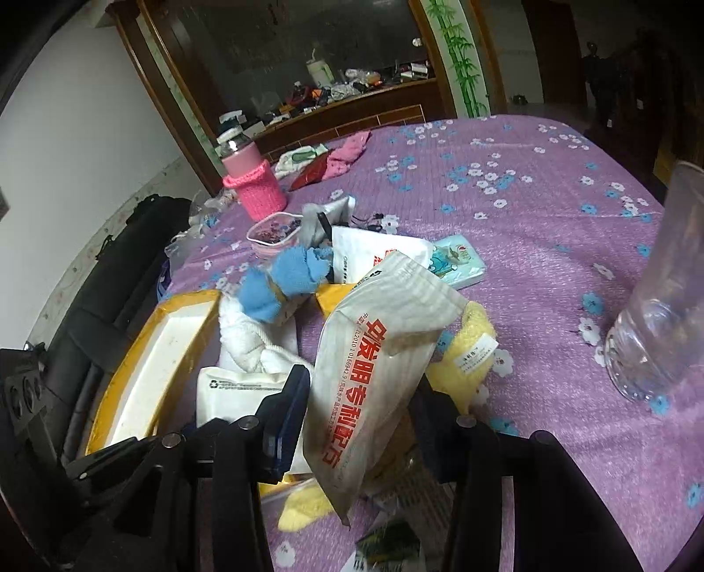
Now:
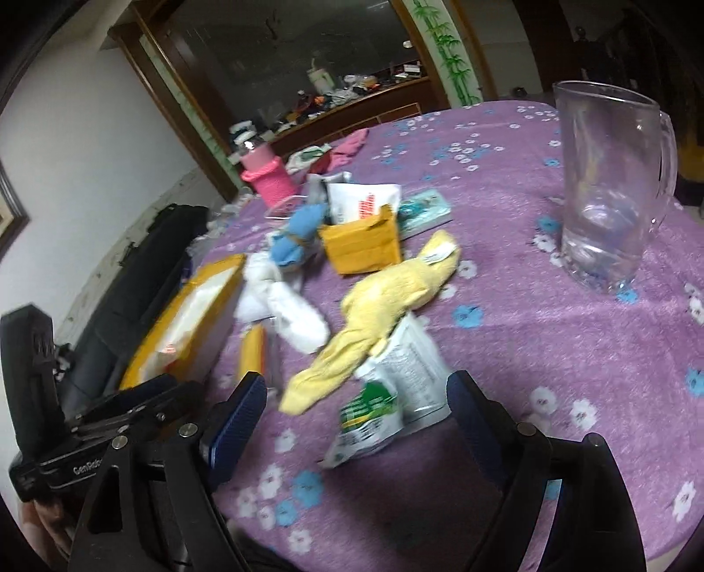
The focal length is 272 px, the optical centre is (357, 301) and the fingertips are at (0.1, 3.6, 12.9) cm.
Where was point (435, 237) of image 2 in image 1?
[470, 321]
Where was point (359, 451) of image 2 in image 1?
out of view
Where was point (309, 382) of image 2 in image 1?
[308, 499]
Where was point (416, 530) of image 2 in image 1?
out of view
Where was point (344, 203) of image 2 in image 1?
[351, 256]
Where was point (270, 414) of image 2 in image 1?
[267, 522]
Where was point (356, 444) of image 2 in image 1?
out of view
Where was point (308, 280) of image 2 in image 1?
[304, 332]
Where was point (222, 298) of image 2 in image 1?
[197, 351]
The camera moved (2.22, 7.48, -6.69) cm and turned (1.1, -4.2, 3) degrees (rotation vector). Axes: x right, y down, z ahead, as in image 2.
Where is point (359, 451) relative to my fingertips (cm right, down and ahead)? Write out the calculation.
In image 1: out of view, so can't triangulate
Estimated depth ≈ 16.8 cm
Right of the camera ≈ 0.2 cm
Down from the camera ≈ 10.3 cm
Offset = (right, down, depth) - fingertips = (0.2, 10.3, 16.8) - (0.1, 3.6, 12.9) = (0.1, 6.7, 3.9) cm
Would the fingertips close on that exact spot? no
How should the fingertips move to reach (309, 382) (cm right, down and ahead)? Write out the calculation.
In image 1: (308, 499)
Lens distortion: too large to triangulate
Estimated depth ≈ 22.2 cm
Right of the camera ≈ -4.0 cm
Down from the camera ≈ 6.9 cm
Offset = (right, down, depth) - fingertips = (-4.0, 6.9, 22.2) - (0.1, 3.6, 12.9) = (-4.1, 3.3, 9.3) cm
Would the fingertips close on that exact spot? no
